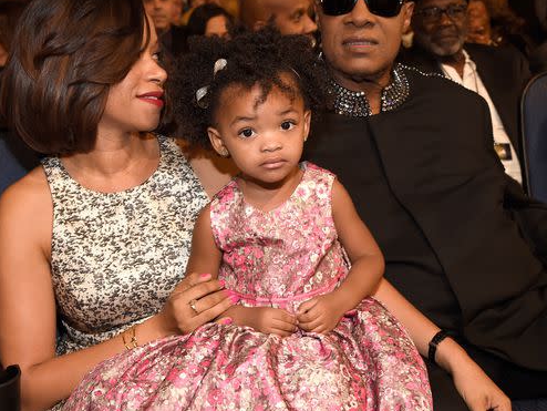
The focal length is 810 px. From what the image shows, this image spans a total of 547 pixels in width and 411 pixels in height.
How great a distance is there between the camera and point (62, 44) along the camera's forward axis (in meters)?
2.05

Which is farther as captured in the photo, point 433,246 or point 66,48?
point 433,246

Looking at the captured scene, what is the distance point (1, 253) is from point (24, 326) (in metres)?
0.19

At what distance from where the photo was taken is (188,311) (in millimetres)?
1896

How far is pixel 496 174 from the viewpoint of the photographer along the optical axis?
2.60 m

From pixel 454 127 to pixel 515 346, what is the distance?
72 cm

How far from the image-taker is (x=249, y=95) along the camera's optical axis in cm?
202

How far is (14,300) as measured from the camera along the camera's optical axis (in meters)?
2.04

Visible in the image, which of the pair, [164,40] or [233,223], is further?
[164,40]

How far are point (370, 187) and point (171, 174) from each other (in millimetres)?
622

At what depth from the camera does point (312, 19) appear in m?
5.91

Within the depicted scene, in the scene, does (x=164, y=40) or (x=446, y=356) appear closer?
(x=446, y=356)

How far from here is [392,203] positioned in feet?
8.19

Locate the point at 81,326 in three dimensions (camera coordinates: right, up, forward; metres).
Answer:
(-0.53, -0.33, 2.22)

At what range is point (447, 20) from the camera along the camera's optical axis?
4308mm

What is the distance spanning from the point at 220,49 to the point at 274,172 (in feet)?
1.30

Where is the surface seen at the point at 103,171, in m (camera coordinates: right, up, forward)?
(-0.48, 0.10, 2.27)

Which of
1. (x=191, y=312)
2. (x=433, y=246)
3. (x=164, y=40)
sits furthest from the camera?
(x=164, y=40)

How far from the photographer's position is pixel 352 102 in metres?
2.59

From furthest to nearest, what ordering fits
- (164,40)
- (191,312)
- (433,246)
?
(164,40) → (433,246) → (191,312)

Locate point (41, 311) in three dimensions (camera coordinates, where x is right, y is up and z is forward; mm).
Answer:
(-592, -271, 2063)

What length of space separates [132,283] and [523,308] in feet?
3.76

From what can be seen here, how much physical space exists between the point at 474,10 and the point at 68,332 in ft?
14.4
